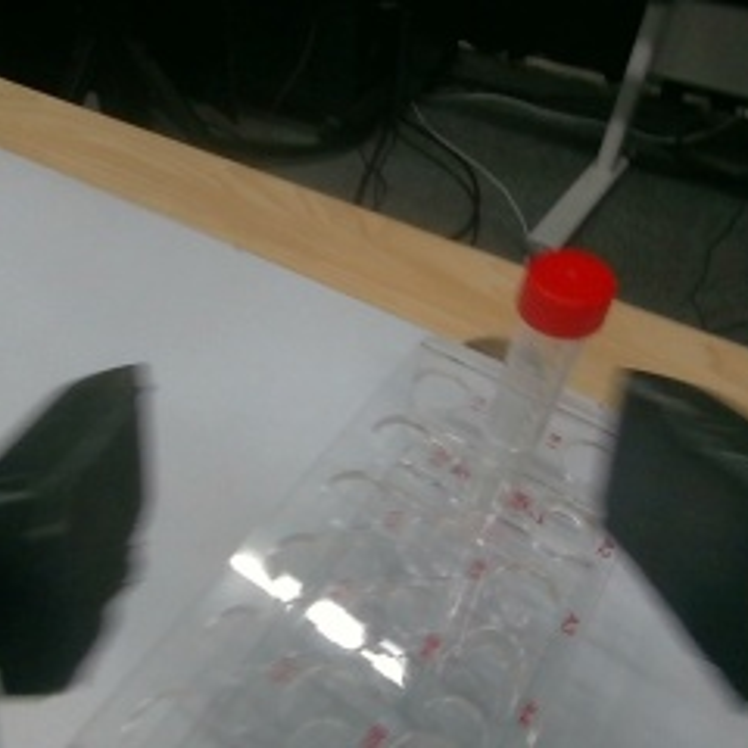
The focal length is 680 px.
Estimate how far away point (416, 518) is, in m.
0.178
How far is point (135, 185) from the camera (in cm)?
45.7
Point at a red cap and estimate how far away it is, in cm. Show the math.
Pixel: (568, 291)
Opposite edges: (524, 280), (608, 304)
Apparent size = √((608 - 524)² + (304 - 280)²) = 87 px
Physical size ≈ 1.9 cm
Distance = focal length · physical size / apparent size = 680 · 1.9 / 87 = 14.9 cm
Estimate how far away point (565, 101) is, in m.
1.813
